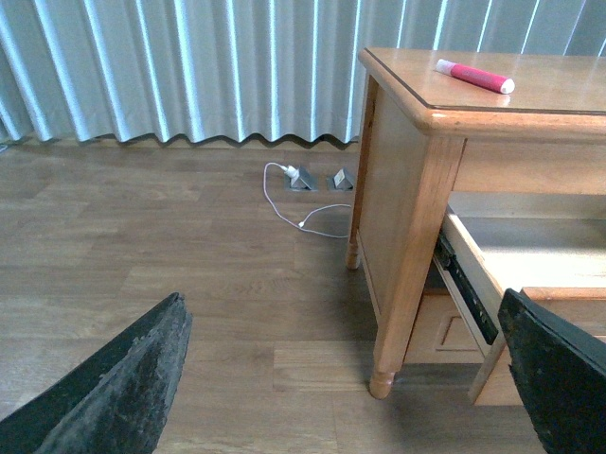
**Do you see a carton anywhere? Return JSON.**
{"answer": false}

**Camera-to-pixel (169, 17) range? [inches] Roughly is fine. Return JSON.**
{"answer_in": 53}

